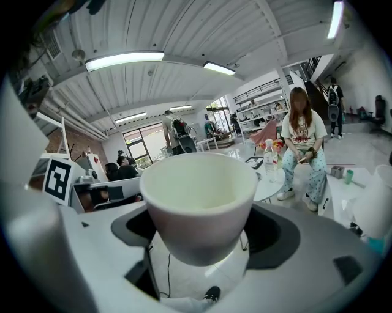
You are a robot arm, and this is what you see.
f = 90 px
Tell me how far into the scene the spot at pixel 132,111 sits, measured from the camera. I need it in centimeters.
303.4
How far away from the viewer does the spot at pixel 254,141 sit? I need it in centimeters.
229.5
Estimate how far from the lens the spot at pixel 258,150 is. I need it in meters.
2.684
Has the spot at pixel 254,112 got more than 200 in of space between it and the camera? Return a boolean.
False
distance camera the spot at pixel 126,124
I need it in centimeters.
381.0
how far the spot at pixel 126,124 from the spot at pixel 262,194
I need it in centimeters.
553.8
